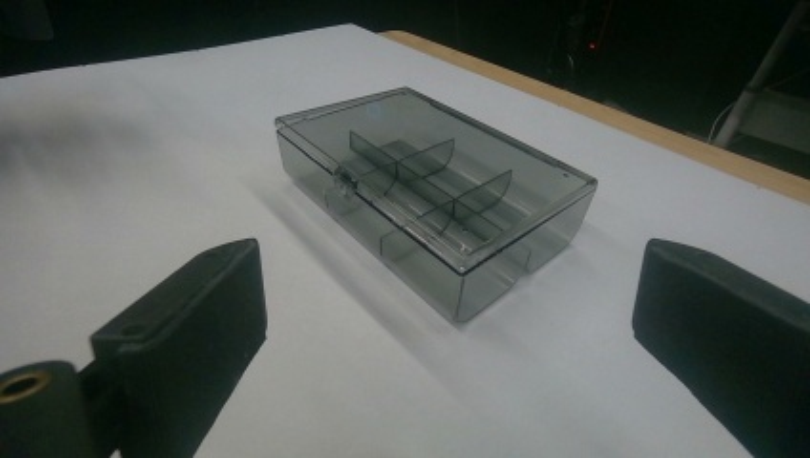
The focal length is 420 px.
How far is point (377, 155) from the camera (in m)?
0.31
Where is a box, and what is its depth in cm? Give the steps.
Pixel: (463, 205)
Opposite edges: (278, 127), (546, 261)
Size in the image = √((546 - 278)² + (261 - 127)²) = 300 px
Actual size ≈ 19.5 cm
Distance from the camera = focal length × actual size / size in the image = 420 × 19.5 / 300 = 27.3 cm
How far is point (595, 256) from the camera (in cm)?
27.2
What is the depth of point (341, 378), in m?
0.20
